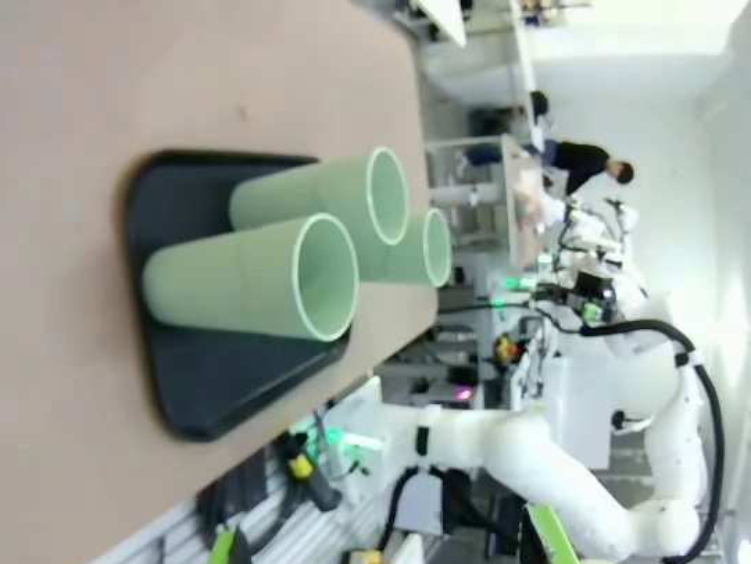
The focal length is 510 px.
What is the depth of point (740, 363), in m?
3.581
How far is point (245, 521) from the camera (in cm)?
73.5
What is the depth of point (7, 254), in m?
0.280
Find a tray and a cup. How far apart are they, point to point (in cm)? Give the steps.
Tray: at (214, 378), depth ≈ 46.8 cm
Cup: at (282, 278), depth ≈ 31.0 cm
Gap in the image plane ≈ 11.5 cm
Depth gap = 46.8 - 31.0 = 15.8 cm
Distance = √(gap in the image plane² + depth gap²) = √(11.5² + 15.8²) = 19.5 cm
